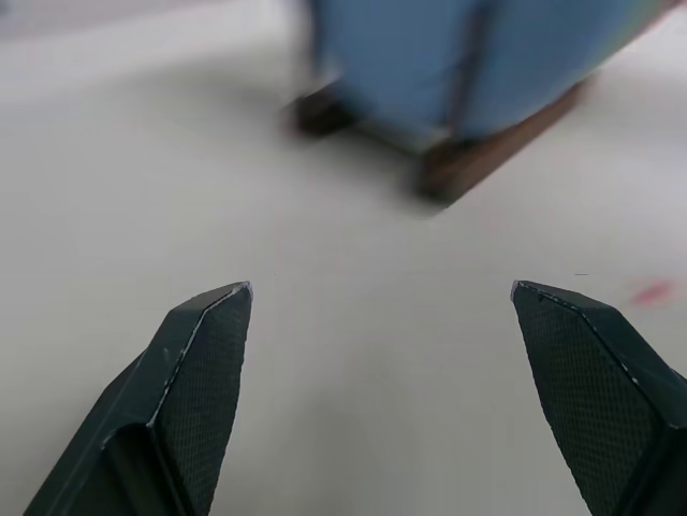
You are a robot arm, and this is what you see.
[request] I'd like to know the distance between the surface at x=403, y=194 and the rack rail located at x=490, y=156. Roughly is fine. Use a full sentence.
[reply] Going straight from the surface at x=403, y=194 to the rack rail located at x=490, y=156 covers 6 centimetres.
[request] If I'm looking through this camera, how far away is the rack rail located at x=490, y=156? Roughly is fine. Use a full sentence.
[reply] From the viewpoint of this photo, the rack rail located at x=490, y=156 is 24 centimetres away.
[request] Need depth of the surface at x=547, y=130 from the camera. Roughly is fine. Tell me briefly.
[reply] The surface at x=547, y=130 sits 29 centimetres from the camera.
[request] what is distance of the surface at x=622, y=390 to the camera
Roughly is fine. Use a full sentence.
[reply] From the look of it, the surface at x=622, y=390 is 6 centimetres from the camera.
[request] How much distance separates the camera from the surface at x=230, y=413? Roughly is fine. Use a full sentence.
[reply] The surface at x=230, y=413 has a depth from the camera of 8 centimetres.
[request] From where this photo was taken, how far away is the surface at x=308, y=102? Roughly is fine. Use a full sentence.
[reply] Relative to the camera, the surface at x=308, y=102 sits at a depth of 26 centimetres.
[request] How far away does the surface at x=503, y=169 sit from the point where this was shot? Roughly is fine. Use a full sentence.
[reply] The surface at x=503, y=169 appears at a camera distance of 25 centimetres.
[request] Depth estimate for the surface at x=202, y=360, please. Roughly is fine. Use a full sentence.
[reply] The distance between the lens and the surface at x=202, y=360 is 7 centimetres.
